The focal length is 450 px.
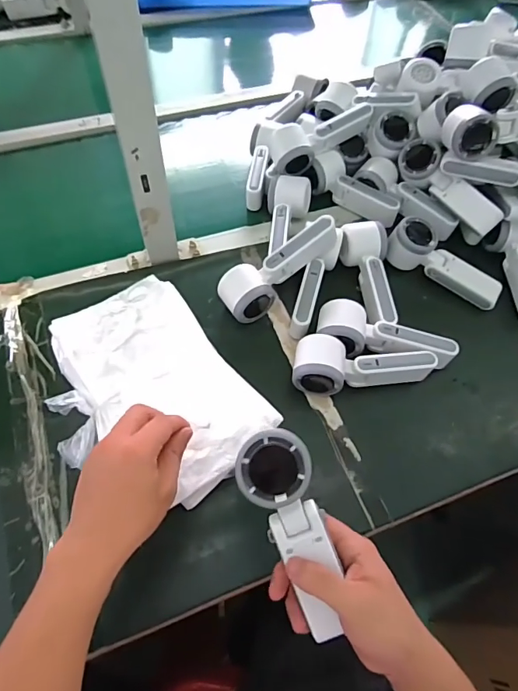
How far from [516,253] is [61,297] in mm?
616

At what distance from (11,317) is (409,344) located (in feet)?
1.619

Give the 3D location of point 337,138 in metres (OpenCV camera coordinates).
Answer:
(0.118, -0.314, 0.684)

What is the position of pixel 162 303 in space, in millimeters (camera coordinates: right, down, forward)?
(-112, -49, 526)

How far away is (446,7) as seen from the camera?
1.198m

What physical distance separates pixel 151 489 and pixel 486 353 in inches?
17.89

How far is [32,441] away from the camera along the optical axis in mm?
493

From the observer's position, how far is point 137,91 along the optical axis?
16.61 inches

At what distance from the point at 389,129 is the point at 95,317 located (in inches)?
19.47

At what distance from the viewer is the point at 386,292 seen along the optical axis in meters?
0.571

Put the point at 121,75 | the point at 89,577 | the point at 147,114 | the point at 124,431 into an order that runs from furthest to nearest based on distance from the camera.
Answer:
the point at 147,114 → the point at 121,75 → the point at 124,431 → the point at 89,577

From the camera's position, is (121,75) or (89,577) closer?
(89,577)

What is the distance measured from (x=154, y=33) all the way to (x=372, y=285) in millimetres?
878

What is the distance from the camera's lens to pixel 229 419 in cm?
47.3

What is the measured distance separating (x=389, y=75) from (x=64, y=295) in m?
0.571

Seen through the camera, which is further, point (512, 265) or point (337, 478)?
point (512, 265)

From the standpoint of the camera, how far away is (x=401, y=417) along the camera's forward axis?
22.13 inches

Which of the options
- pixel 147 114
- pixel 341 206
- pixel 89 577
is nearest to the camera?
pixel 89 577

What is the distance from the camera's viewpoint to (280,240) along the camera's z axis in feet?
2.016

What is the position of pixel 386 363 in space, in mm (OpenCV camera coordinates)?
(146, 21, 518)

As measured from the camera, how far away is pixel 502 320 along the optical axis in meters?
0.617

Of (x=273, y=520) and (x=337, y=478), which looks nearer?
(x=273, y=520)

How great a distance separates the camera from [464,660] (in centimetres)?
94.6
